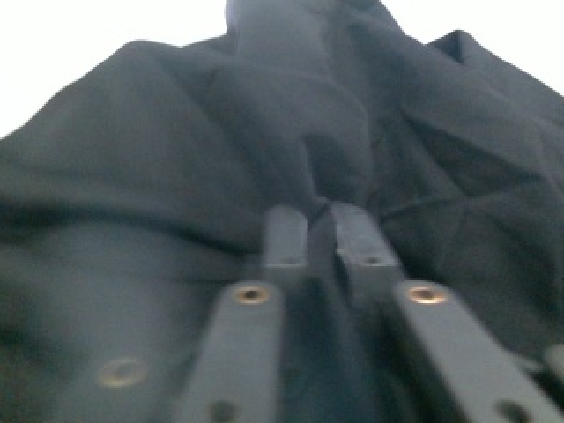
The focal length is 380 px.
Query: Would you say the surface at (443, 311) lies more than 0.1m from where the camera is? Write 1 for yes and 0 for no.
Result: 0
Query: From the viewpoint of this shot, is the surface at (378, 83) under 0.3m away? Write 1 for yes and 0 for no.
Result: 1
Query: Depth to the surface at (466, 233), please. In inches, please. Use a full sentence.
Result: Relative to the camera, the surface at (466, 233) sits at a depth of 5.6in.
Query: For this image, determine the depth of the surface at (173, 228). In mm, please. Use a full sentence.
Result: Measured from the camera, the surface at (173, 228) is 119mm away.
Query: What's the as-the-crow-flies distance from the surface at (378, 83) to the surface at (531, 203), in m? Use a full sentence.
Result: The actual distance between the surface at (378, 83) and the surface at (531, 203) is close to 0.081m.
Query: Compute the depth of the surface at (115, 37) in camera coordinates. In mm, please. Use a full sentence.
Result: The surface at (115, 37) sits 185mm from the camera.
